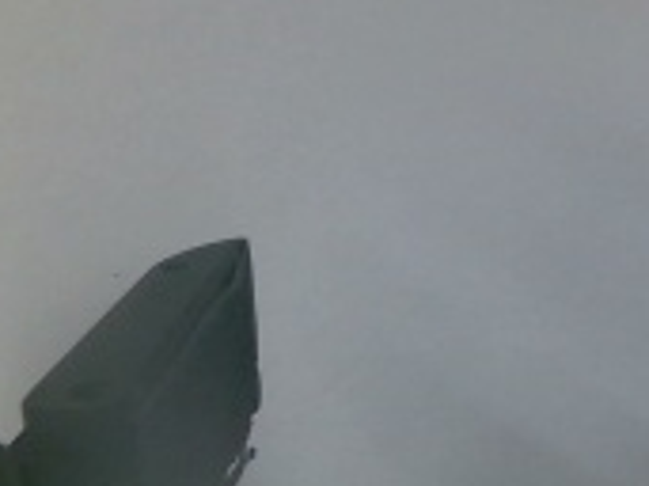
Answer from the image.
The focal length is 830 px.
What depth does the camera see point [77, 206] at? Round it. Roughly 0.18 m.
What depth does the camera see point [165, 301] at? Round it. Roughly 0.08 m.
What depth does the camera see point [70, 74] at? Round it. Roughly 0.20 m.
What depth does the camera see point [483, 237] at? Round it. Roughly 0.16 m.
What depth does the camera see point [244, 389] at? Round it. Roughly 0.10 m.
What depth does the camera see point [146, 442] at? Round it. Roughly 0.07 m.
